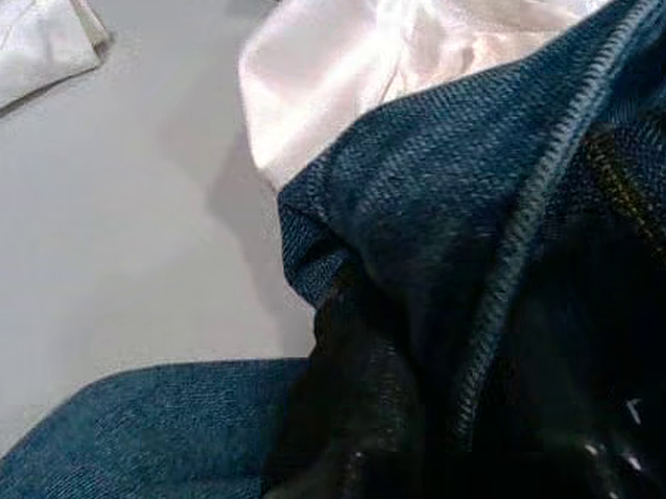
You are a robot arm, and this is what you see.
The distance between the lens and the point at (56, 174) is 10 inches.
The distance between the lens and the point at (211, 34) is 12 inches.
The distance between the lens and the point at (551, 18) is 8 inches.
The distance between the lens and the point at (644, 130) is 3 inches.
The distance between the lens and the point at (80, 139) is 11 inches.
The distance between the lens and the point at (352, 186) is 3 inches.
